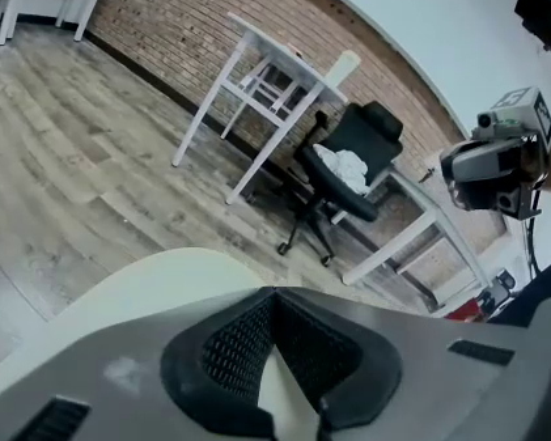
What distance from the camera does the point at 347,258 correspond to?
154.0cm

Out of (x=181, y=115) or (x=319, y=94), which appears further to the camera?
(x=181, y=115)

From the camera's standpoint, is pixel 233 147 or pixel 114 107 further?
pixel 233 147

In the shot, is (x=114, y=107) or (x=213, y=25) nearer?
(x=114, y=107)

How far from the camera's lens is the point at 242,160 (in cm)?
150.5

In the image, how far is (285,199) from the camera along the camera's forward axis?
58.85 inches

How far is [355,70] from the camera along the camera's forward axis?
1.173m

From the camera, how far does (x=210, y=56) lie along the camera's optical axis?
1209 mm

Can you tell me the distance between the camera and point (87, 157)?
0.588 metres

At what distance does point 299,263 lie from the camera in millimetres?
1094

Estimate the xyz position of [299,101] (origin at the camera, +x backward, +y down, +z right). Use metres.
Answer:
(-1.314, -0.890, 0.184)

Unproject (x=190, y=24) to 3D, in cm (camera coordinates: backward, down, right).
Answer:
(-105.3, -156.6, -69.3)

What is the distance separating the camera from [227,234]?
2.893 ft

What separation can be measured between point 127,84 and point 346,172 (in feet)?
5.671

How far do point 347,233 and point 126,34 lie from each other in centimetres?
293.2

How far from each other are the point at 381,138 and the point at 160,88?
189.1cm

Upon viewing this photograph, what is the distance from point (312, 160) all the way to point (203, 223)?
1.849 ft

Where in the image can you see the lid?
[128,296]
